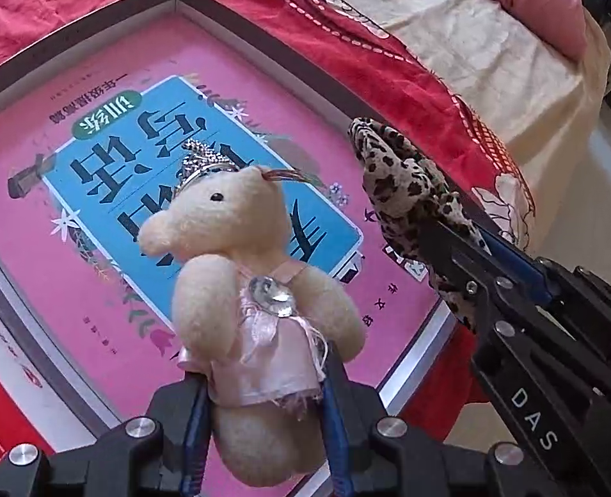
What's the as-the-crow-flies distance from the pink book at column 29, row 212 to the shallow box at column 47, row 50, in cm? A rough figure will do.
Answer:
~12 cm
Determine whether the shallow box at column 47, row 50 is positioned at a distance of less than 10 cm from the camera. Write 1 for yes and 0 for no.
Answer:
0
When you look at this photo, can you tell me which of the two, the plush bear at column 256, row 296 or the pink book at column 29, row 212, is positioned farther away from the camera that took it?
Answer:
the pink book
Distance between the spot at pixel column 330, row 237 and the plush bear at column 256, row 296 please
I need it in cm. A rough figure will do.
Answer:
~12 cm
Which is farther from the spot the photo was taken from, the spot at pixel column 475, row 485 or the spot at pixel column 330, row 237?
Answer:
the spot at pixel column 330, row 237
The spot at pixel column 366, row 316 — depth, in cm? A rough figure will do.
Answer:
~21 cm
Estimate how far from the lens the spot at pixel column 86, row 284 is. I need it in cm. A rough figure will do.
Answer:
~18 cm
What's the front-to-back distance from the spot at pixel column 223, row 354 to the spot at pixel column 156, row 120, relative to the camera, in cm? A rough figure will do.
Answer:
~13 cm
